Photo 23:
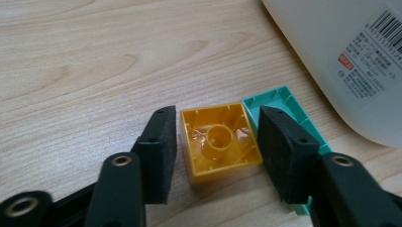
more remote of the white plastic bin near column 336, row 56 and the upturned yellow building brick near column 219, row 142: The white plastic bin.
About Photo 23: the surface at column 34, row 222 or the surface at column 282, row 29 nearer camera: The surface at column 34, row 222.
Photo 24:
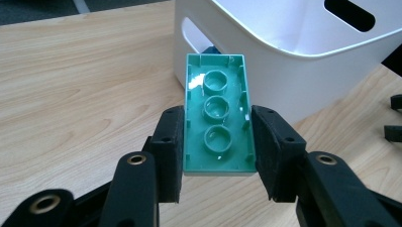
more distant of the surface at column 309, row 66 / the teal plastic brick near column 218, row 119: The surface at column 309, row 66.
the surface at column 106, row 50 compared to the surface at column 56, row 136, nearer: The surface at column 56, row 136.
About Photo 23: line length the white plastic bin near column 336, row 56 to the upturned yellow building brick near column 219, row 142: 3.2 inches.
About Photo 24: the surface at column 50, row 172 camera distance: 8.5 inches.
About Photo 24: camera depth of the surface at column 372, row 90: 15.3 inches.
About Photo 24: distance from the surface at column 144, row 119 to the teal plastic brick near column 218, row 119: 7.5 inches.
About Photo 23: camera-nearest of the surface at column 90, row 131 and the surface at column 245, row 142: The surface at column 245, row 142.
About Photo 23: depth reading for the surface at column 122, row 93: 5.1 inches.
